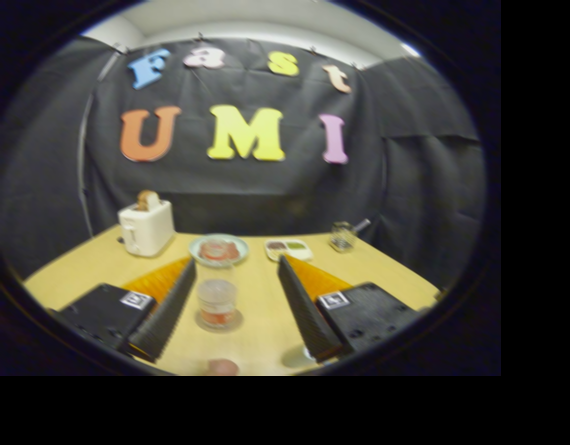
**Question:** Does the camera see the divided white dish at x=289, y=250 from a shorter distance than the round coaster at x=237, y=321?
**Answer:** No

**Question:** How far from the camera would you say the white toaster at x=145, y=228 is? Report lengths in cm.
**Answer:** 40.9 centimetres

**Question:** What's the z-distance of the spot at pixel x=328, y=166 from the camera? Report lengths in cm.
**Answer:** 83.0 centimetres

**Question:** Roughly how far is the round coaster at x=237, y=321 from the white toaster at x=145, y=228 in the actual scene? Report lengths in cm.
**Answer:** 37.0 centimetres

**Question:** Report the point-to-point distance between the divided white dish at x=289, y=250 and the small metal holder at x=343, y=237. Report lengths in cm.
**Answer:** 21.9 centimetres

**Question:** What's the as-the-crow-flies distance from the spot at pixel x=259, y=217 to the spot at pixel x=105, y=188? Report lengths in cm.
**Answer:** 80.3 centimetres

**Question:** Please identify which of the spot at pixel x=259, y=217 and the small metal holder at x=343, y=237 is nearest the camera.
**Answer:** The small metal holder at x=343, y=237

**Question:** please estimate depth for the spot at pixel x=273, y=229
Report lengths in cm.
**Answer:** 78.6 centimetres

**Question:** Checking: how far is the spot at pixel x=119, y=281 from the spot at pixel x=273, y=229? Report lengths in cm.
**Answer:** 67.6 centimetres

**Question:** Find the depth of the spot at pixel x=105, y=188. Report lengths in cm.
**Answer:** 64.6 centimetres

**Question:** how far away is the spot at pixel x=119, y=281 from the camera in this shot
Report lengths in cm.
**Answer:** 26.2 centimetres

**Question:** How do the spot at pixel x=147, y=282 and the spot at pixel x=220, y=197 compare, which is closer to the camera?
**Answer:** The spot at pixel x=147, y=282

